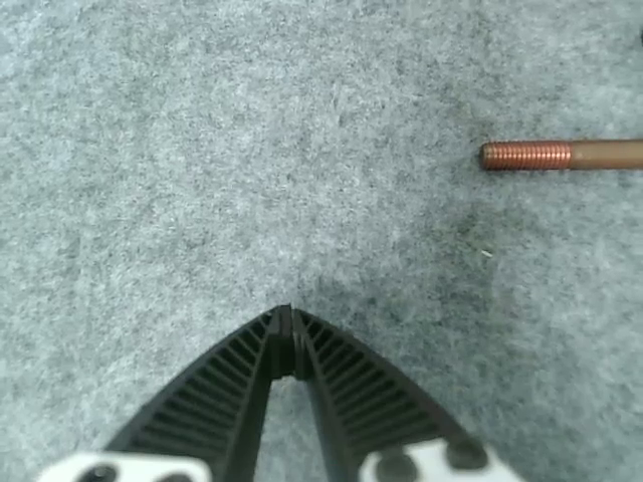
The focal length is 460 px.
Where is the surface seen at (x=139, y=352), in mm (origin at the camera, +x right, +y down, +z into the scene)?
(-65, 43, 172)

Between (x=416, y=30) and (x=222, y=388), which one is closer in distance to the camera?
(x=222, y=388)

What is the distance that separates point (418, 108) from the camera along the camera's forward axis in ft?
0.58

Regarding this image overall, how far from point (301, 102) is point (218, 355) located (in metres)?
0.11

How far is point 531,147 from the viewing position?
0.16 m

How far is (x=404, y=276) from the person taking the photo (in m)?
0.17

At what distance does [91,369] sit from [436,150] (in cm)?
15.5

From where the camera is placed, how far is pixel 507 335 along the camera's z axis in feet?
0.54

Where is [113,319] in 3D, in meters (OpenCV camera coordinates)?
(-0.076, 0.031, 0.174)

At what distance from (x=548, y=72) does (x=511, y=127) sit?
26mm

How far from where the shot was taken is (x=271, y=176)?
0.18 metres

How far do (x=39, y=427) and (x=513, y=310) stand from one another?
7.10 inches

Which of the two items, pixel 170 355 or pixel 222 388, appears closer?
pixel 222 388

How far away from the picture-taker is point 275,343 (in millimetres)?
120

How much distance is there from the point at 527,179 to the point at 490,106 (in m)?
0.03

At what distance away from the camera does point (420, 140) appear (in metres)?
0.18

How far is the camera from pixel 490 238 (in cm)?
16.9

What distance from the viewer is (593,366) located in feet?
0.53

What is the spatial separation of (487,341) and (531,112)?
88mm

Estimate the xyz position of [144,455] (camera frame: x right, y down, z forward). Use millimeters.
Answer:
(-28, 37, 77)
